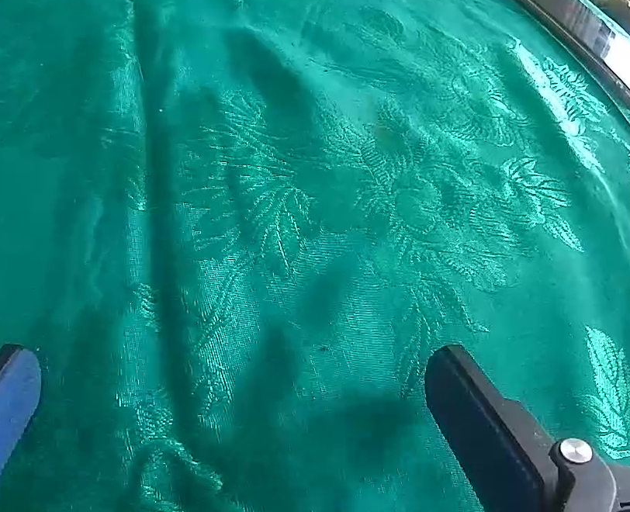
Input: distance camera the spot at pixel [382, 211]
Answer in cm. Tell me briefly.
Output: It's 15.6 centimeters away.
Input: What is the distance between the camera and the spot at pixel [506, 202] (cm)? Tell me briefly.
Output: Close to 16.9 centimeters.
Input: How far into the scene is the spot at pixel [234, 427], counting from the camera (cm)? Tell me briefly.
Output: I'd estimate 11.1 centimeters.
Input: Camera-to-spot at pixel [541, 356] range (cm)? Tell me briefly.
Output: Its depth is about 13.6 centimeters.
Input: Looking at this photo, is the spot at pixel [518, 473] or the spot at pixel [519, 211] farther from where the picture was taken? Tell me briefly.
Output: Farther: the spot at pixel [519, 211]
